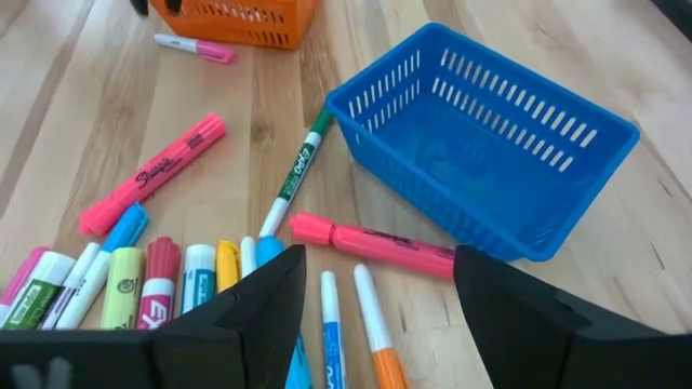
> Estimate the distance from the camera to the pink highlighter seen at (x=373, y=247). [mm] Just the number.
216
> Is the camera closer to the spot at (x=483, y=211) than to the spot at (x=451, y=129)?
yes
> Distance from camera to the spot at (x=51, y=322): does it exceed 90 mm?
yes
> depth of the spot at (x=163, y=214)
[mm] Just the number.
246
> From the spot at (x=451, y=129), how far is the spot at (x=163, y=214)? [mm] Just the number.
222
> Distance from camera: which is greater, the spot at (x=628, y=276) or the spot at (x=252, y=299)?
spot at (x=628, y=276)
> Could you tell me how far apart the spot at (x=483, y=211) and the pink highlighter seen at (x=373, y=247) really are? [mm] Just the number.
82
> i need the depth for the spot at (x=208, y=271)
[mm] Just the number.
210
